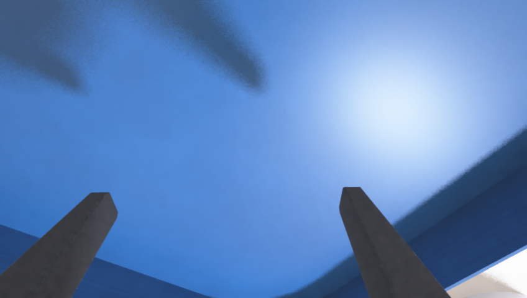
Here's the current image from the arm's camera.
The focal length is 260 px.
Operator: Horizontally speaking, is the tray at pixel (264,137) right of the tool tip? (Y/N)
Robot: Y.
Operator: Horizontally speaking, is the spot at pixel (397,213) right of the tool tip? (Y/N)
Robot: Y.
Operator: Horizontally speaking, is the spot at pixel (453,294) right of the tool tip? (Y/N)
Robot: Y.
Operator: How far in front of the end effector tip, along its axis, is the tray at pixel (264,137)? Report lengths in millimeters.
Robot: The tray at pixel (264,137): 49 millimeters.
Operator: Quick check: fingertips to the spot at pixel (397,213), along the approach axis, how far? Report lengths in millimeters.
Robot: 48 millimeters in the pointing direction.
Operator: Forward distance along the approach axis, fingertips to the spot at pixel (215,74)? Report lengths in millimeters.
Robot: Approximately 50 millimeters.
